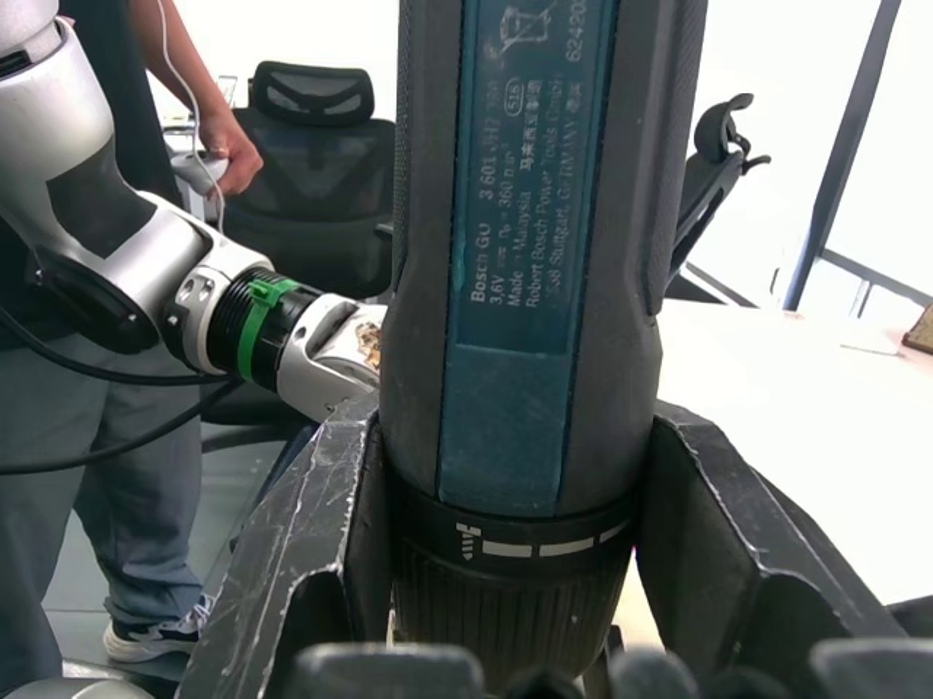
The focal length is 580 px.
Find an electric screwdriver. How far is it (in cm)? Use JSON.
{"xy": [545, 108], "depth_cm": 5.8}
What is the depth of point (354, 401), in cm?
8.6
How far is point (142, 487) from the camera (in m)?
0.765
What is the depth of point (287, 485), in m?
0.066
